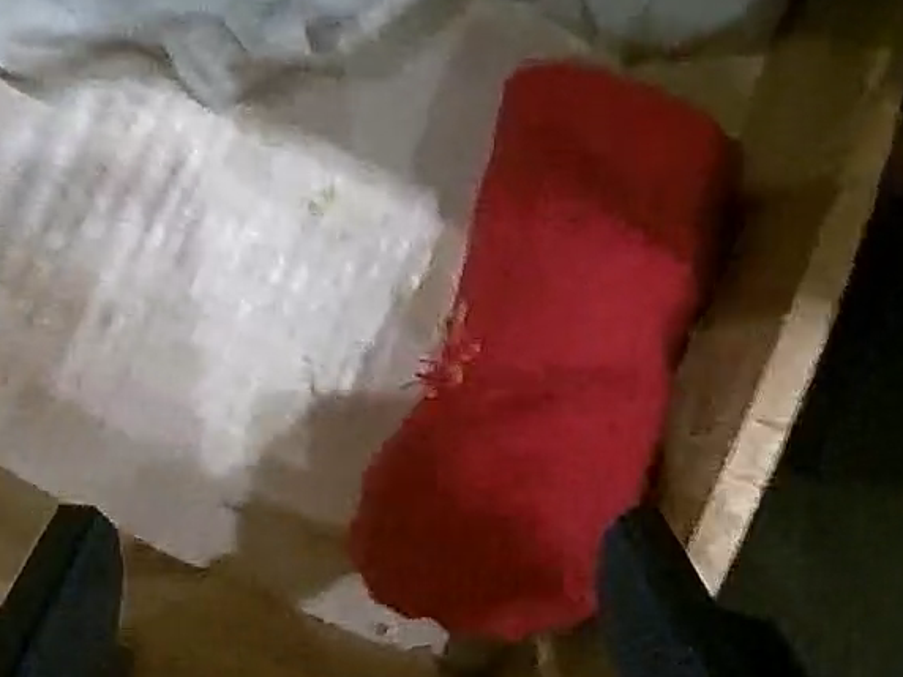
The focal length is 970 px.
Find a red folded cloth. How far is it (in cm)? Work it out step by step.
Pixel: (565, 341)
Opposite edges: (449, 324), (669, 403)
Span in the image = √((669 - 449)² + (403 - 324)²) = 234 px
Actual span ≈ 4.8 cm
Distance from the camera = focal length · actual span / span in the image = 970 · 4.8 / 234 = 19.9 cm
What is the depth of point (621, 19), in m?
0.219
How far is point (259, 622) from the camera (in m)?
0.214
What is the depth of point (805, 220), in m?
0.187
